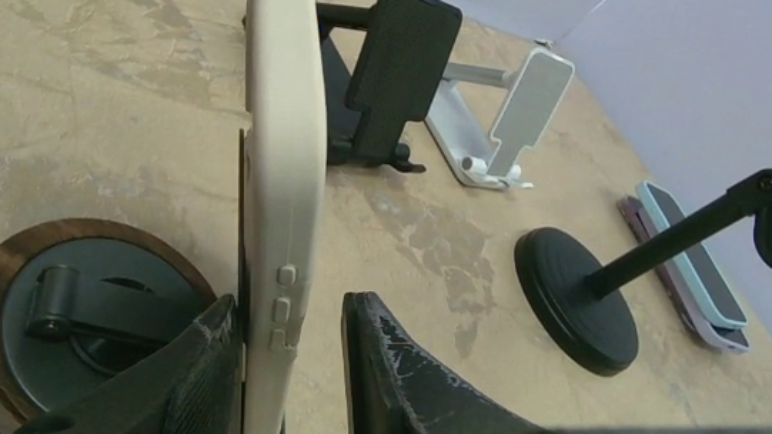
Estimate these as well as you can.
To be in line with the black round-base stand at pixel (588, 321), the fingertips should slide 175 mm to the right.
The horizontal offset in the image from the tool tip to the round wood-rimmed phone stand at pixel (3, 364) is 90 mm to the left.
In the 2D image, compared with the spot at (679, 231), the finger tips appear lower.
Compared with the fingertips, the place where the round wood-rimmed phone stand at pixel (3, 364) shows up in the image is lower.
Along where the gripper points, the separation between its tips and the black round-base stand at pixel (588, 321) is 132 mm.
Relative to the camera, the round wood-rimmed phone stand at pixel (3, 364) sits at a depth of 179 mm.
